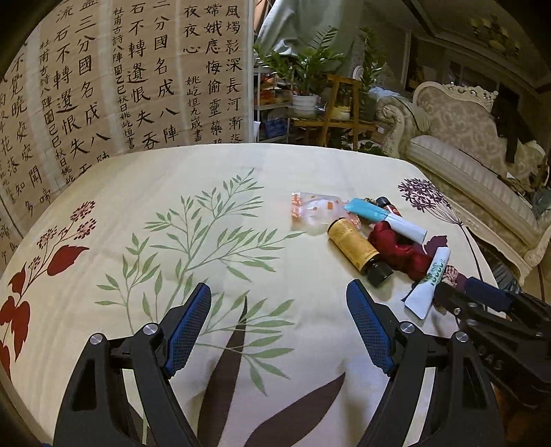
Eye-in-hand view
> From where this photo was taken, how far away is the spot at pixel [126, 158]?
From the viewpoint of this photo, the spot at pixel [126, 158] is 36.8 cm away.
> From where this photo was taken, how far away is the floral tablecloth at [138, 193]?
From the viewpoint of this photo, the floral tablecloth at [138, 193] is 26.0 cm away.
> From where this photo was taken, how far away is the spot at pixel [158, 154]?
From the viewpoint of this photo, the spot at pixel [158, 154] is 36.3 cm away.
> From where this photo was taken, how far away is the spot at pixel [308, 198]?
From the viewpoint of this photo, the spot at pixel [308, 198] is 22.7 cm away.
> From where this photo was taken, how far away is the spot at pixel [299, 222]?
From the viewpoint of this photo, the spot at pixel [299, 222] is 22.1 cm away.
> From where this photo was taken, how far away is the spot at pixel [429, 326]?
From the viewpoint of this photo, the spot at pixel [429, 326] is 13.0 cm away.
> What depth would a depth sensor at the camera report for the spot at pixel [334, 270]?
In camera coordinates, the spot at pixel [334, 270] has a depth of 17.6 cm.
